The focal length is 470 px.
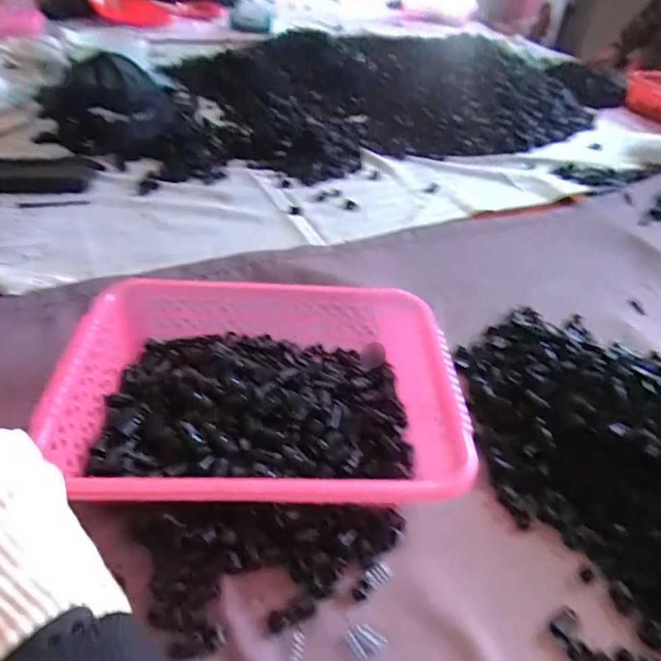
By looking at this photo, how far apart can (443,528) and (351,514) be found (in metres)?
0.077

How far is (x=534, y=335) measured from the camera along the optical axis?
1.700 ft

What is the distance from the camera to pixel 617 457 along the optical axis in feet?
1.263

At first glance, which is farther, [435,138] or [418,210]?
[435,138]

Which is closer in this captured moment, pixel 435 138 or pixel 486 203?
pixel 486 203

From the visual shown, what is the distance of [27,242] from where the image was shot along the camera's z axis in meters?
0.609

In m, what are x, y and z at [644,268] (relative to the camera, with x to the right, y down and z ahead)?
(0.441, -0.087, 0.667)

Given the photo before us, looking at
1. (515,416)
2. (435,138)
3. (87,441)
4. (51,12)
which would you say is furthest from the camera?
(51,12)

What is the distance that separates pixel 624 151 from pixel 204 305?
3.163 feet

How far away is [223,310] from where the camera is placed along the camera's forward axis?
0.462 m

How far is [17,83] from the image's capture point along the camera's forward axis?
1.023 m

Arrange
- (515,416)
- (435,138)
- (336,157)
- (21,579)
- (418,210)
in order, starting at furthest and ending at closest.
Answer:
(435,138) → (336,157) → (418,210) → (515,416) → (21,579)

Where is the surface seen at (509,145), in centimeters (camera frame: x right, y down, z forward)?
(35.6, -37.0, 94.7)

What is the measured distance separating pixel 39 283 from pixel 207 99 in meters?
0.671

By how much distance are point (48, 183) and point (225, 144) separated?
28.4 centimetres

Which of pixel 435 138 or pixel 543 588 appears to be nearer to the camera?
pixel 543 588

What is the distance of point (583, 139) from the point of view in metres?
1.008

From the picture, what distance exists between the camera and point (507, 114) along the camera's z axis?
947 mm

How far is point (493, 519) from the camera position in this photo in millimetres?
384

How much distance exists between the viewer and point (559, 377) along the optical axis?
44.6cm

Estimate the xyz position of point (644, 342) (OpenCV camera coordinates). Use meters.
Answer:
(0.382, 0.014, 0.577)

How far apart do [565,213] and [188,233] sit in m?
0.592

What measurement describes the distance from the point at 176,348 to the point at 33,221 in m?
0.356
